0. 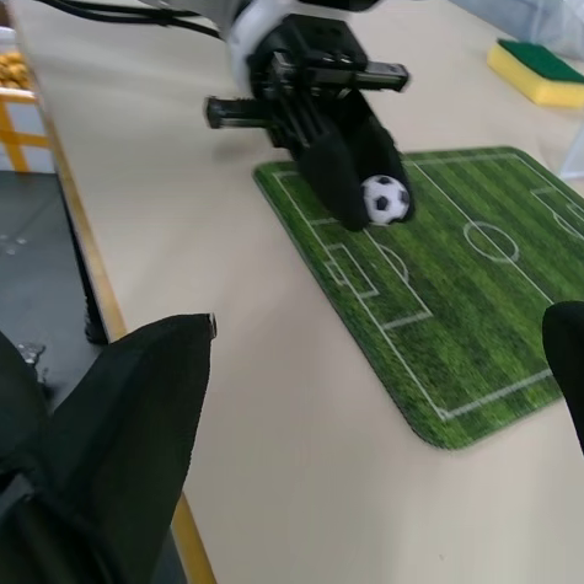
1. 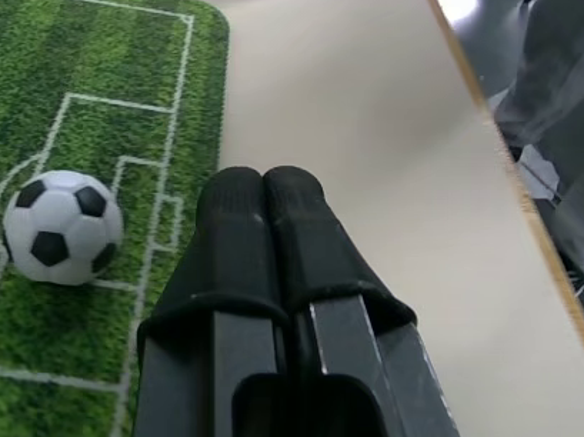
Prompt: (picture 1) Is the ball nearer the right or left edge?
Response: left

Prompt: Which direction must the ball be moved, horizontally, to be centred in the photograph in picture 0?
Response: left

